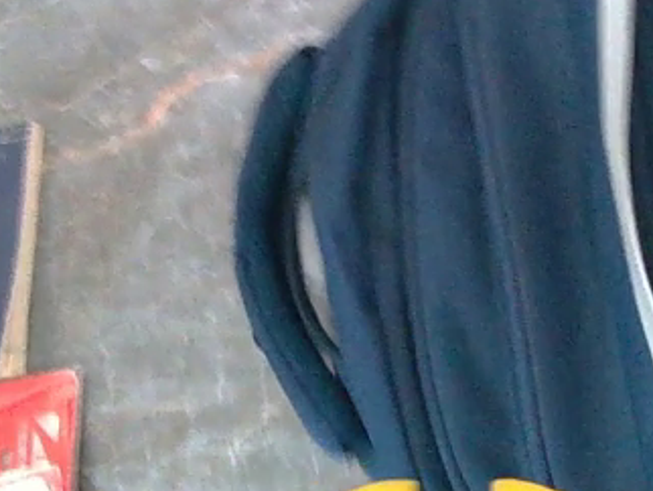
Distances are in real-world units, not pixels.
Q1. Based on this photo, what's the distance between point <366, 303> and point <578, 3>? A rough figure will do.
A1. 11 centimetres

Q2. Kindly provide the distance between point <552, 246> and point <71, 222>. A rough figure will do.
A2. 27 centimetres

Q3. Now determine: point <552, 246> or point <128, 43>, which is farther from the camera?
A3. point <128, 43>

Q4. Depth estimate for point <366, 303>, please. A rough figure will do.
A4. 25 centimetres

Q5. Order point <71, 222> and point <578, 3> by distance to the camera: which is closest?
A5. point <578, 3>

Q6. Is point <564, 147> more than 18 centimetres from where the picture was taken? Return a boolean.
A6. true

